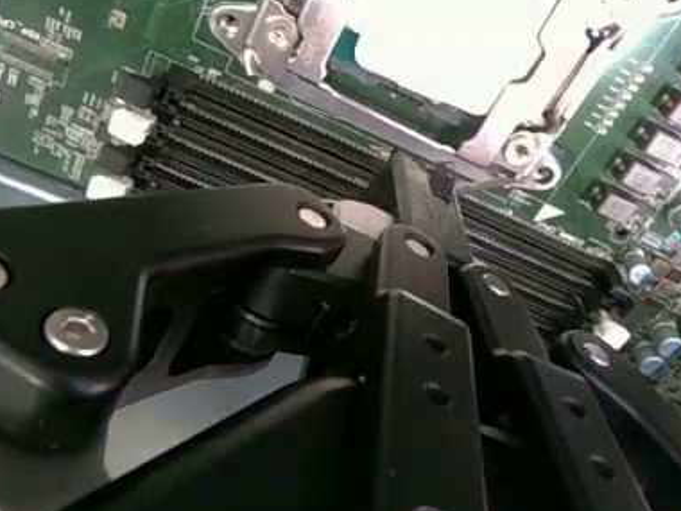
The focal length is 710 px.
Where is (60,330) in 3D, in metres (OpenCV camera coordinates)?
(-0.028, 0.007, 0.071)

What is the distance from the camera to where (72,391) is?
68 millimetres

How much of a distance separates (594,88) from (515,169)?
2.9 centimetres

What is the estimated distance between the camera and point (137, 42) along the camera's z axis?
0.18 metres

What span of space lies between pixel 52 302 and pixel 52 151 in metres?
0.14

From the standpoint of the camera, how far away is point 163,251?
0.290ft

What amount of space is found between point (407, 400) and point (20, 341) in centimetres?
4.0

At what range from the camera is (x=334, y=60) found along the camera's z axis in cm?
17.7

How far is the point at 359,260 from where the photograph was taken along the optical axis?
11.6cm

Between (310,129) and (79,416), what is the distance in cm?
13.2

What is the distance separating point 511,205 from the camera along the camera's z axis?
8.02 inches

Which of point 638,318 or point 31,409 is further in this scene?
point 638,318

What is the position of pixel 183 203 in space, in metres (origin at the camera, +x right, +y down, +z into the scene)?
(-0.022, -0.007, 0.100)

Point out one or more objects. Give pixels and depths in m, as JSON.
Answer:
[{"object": "green board", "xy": [49, 51], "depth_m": 0.182}, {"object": "cover", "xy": [556, 85], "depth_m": 0.176}]

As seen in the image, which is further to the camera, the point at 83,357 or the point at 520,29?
the point at 520,29

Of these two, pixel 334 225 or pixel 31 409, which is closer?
pixel 31 409

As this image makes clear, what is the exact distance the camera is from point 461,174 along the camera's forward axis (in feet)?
0.65

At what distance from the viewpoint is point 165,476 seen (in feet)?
0.22
